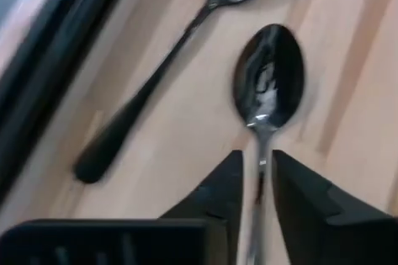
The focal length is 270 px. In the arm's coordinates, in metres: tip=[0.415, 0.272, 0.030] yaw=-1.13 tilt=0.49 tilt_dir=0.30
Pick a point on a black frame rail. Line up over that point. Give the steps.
Black frame rail: pixel (39, 71)
Spot straight below the gripper: (251, 161)
Offset right in the image ≈ -0.100 m
Offset up in the image ≈ 0.042 m
Image right, in the arm's axes = (cos(yaw), sin(yaw)) = (cos(-1.13), sin(-1.13)) = (0.427, -0.904)
Image up, in the arm's axes = (-sin(yaw), cos(yaw)) = (0.904, 0.427)
Move = offset right × image right + offset up × image up = -0.100 × (0.427, -0.904) + 0.042 × (0.904, 0.427) = (-0.005, 0.108) m
Goal = tip + move = (0.415, 0.272) + (-0.005, 0.108) = (0.410, 0.380) m
Length of the move = √((-0.005)² + 0.108²) = 0.108 m
Lined up before moving (within 0.02 m)? 0.108 ≥ 0.02, so no
